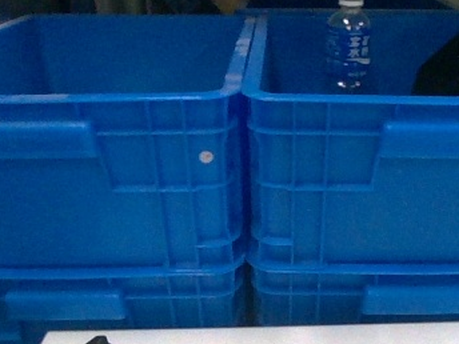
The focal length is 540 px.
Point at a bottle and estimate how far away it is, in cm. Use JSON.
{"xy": [346, 43], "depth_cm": 68.7}
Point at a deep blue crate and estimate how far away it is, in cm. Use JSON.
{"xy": [44, 142], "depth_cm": 39.1}
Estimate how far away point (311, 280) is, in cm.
49.0
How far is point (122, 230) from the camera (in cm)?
44.8
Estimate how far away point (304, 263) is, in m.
0.481
